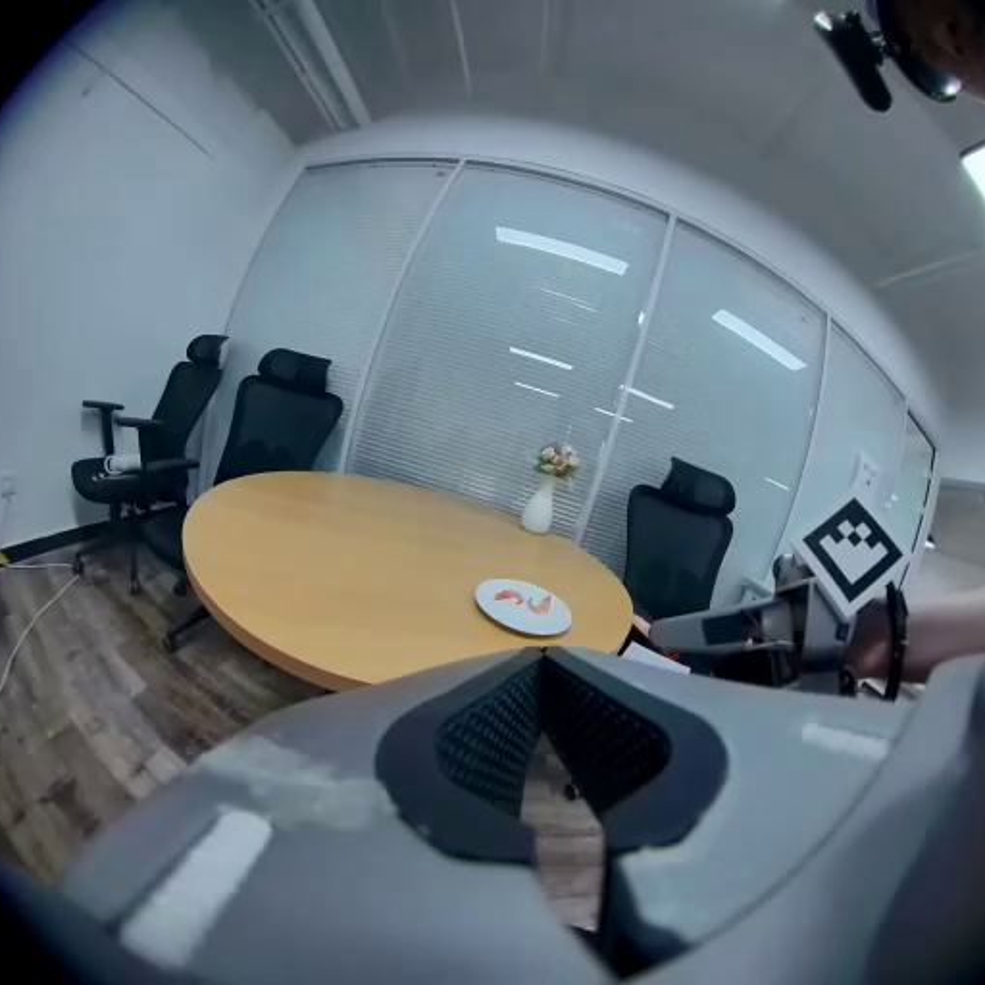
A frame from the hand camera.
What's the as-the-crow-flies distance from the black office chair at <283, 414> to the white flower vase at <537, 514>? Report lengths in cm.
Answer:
113.3 cm
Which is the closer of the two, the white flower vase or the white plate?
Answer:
the white plate
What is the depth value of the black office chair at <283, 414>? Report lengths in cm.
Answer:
98.5 cm
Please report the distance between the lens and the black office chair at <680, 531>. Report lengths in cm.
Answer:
102.3 cm
